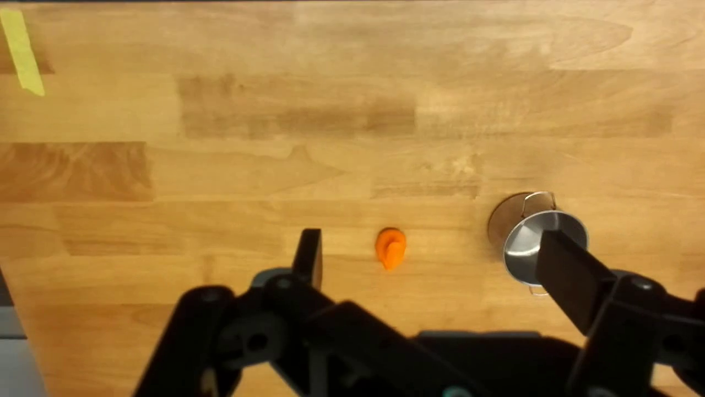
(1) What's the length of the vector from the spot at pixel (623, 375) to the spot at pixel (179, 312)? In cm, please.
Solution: 9.6
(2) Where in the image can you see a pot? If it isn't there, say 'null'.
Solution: (520, 243)
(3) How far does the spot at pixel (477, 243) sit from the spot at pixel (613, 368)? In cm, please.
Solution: 46.7
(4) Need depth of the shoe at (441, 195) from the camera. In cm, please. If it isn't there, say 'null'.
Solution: null
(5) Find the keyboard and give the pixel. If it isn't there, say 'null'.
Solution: null
